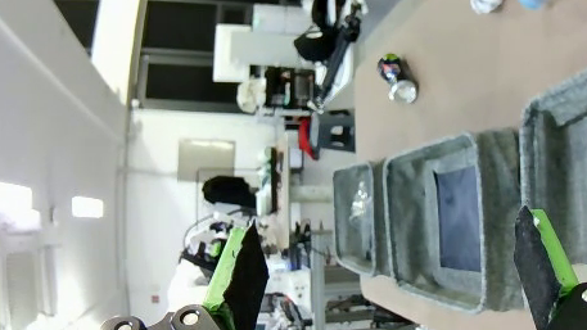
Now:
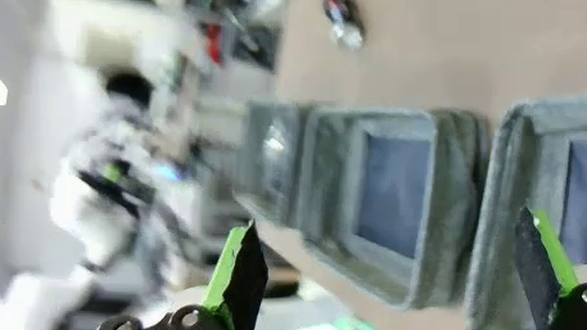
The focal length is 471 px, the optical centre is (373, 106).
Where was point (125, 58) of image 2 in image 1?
[222, 167]
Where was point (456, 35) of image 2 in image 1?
[488, 64]
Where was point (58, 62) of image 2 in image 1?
[155, 178]
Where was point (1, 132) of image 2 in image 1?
[107, 247]
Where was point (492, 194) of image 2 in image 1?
[527, 185]
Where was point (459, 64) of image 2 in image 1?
[495, 89]
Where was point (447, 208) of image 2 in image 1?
[502, 213]
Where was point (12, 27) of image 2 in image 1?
[102, 148]
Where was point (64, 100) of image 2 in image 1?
[165, 211]
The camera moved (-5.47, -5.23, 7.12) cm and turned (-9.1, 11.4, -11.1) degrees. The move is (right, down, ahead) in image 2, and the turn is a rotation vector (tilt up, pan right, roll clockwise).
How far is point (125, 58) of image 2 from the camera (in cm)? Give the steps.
In image 1: (222, 167)
Lens distortion: too large to triangulate
Estimated depth ≈ 484.2 cm
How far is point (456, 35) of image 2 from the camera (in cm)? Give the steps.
In image 1: (488, 64)
Lens distortion: small
With the camera's turn undone = (488, 64) rotated by (9.1, -11.4, 11.1) degrees = (407, 4)
Disparity in x = 407 - 456 = -49 px
Pixels from centre = 407 - 373 = 34 px
Depth = (focal length * move right - pixels from centre * move ahead) / disparity = (471 * (-5.47) - 34 * 7.12) / (-49) = (-2576.37 - 242.08) / (-49) = -2818.45 / (-49) = 57.5 cm
